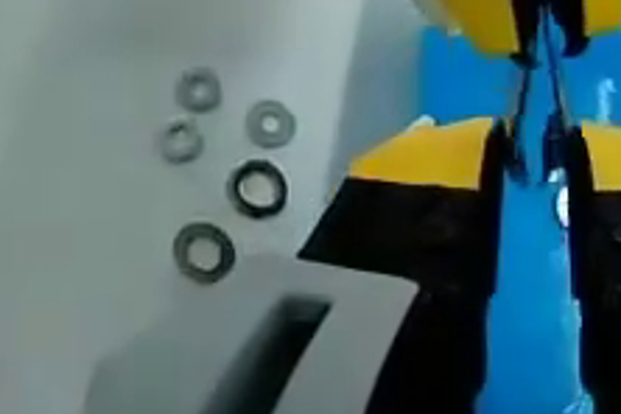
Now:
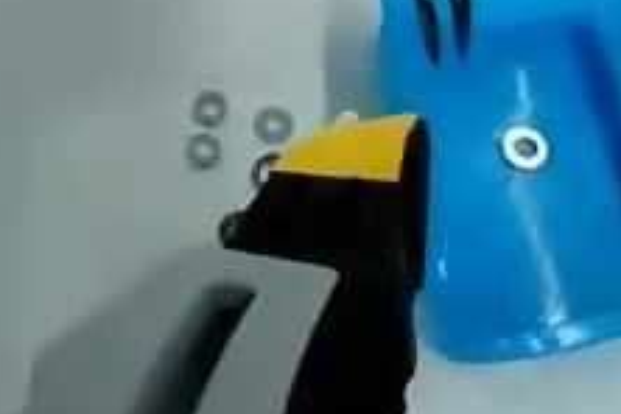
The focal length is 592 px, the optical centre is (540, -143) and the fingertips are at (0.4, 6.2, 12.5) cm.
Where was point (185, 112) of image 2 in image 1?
[170, 92]
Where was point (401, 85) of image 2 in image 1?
[436, 86]
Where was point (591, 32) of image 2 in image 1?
out of view
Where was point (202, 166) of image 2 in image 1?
[176, 162]
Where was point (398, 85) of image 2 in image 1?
[433, 86]
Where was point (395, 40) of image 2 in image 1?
[442, 36]
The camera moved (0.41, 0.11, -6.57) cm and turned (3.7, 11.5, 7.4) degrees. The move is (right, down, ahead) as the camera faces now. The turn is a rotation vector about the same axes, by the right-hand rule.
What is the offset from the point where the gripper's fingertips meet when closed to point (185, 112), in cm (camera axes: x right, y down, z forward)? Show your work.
Same point in image 1: (170, 92)
Lens distortion: noticeable, but triangulation still works here
Corrected for the turn = (170, 92) rotated by (-3.7, -11.5, -7.4) degrees = (7, 246)
Shift in x = 7 − 185 = -178 px
Pixels from centre = 7 − 540 = -533 px
Depth = (focal length × move right − pixels from centre × move ahead) / shift = (592 × 0.41 − (-533) × (-6.57)) / (-178) = (242.72 − 3501.81) / (-178) = -3259.09 / (-178) = 18.3 cm
Right of the camera ≈ -13.7 cm
Down from the camera ≈ 9.9 cm
Offset = (right, down, depth) − fingertips = (-13.7, 9.9, 18.3) − (0.4, 6.2, 12.5) = (-14.1, 3.7, 5.8) cm
If I closed now, would that point be between the fingertips? no
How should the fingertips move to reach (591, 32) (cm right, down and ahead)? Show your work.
Same point in image 1: out of view, so can't triangulate
Depth by eye ≈ 28.4 cm
Right of the camera ≈ 2.5 cm
Down from the camera ≈ 8.7 cm
Offset = (right, down, depth) − fingertips = (2.5, 8.7, 28.4) − (0.4, 6.2, 12.5) = (2.1, 2.5, 15.9) cm
If I closed now, would that point be between the fingertips? no
